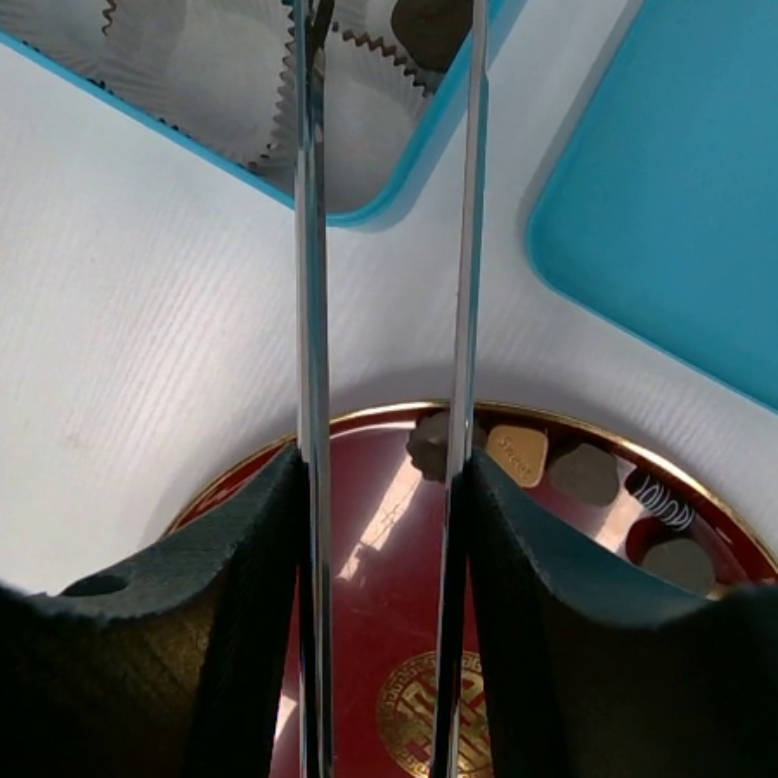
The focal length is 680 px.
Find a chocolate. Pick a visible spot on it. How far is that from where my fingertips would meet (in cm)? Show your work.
Where the fingertips would meet: at (383, 461), depth: about 14.9 cm
Chocolate: at (434, 14), depth: about 23.4 cm
Forward = object depth - fingertip depth = 23.4 - 14.9 = 8.5 cm
Right of the fingertips: about 1.6 cm
Down from the fingertips: about -14.4 cm
Straight-line distance = sqrt(forward^2 + right^2 + down^2) = sqrt(8.5^2 + 1.6^2 + (-14.4)^2) = 16.8 cm
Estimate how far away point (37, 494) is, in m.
0.312
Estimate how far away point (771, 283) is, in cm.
25.6
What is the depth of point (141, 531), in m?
0.308
